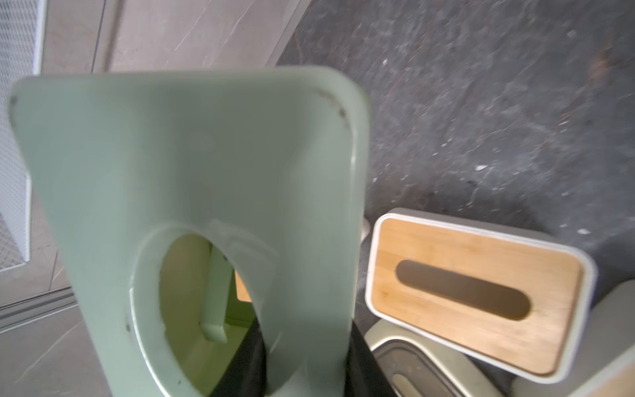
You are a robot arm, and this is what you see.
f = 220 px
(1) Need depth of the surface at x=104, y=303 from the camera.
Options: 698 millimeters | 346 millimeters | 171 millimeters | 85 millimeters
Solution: 85 millimeters
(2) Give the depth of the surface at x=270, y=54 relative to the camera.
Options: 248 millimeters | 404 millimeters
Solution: 404 millimeters
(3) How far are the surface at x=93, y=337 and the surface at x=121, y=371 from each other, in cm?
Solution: 1.8 centimeters
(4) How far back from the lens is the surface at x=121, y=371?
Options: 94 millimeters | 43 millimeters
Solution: 94 millimeters
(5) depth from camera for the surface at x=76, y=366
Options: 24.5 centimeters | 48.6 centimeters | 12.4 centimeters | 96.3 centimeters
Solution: 48.6 centimeters
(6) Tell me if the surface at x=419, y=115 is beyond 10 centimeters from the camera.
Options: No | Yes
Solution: Yes
